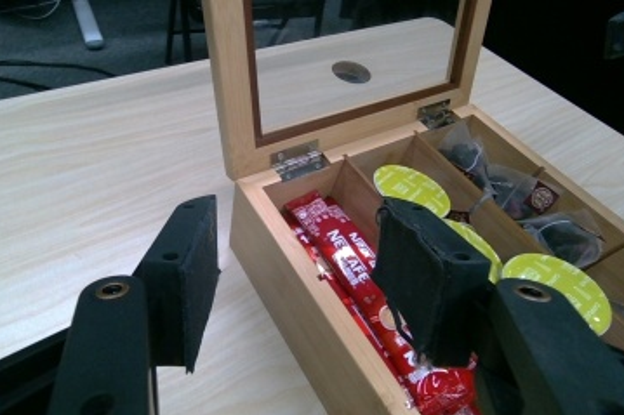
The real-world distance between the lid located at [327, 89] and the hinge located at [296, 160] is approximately 2.1 inches.
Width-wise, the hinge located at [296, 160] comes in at 0.7 inches.
